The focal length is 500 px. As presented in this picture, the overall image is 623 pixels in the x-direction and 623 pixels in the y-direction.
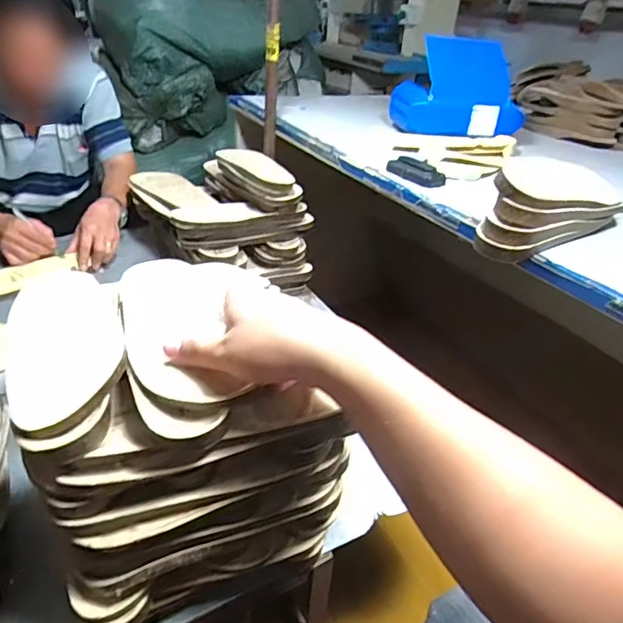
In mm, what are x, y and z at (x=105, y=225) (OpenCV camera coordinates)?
(-461, -192, 1124)

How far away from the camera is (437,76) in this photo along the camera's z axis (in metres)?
1.061

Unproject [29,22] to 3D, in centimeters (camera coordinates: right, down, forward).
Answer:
(-62.3, -63.7, 110.6)

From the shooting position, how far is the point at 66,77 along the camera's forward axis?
4.096ft

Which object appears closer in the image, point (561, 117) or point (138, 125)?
point (561, 117)

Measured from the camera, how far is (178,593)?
48.9 cm

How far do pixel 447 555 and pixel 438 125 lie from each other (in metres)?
0.965

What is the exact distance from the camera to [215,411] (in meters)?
0.402

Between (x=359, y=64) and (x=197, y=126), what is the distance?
829 mm

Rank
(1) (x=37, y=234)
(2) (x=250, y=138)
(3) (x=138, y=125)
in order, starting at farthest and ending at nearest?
1. (3) (x=138, y=125)
2. (2) (x=250, y=138)
3. (1) (x=37, y=234)

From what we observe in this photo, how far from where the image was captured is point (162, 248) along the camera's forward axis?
4.049ft

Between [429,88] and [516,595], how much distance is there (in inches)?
38.74

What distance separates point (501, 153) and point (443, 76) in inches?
8.26

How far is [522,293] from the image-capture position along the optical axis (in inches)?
50.86

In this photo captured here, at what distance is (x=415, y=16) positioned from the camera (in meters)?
2.326

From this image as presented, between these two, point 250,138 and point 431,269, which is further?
point 431,269

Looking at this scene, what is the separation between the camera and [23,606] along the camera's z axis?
0.505 meters

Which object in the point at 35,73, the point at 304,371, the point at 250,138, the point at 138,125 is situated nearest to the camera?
the point at 304,371

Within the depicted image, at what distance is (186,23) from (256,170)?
0.919 m

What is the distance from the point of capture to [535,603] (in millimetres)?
304

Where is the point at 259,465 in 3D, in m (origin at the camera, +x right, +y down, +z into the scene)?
(-0.047, 0.138, 0.450)

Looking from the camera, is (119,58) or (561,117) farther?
(119,58)

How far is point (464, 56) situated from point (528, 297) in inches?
23.31
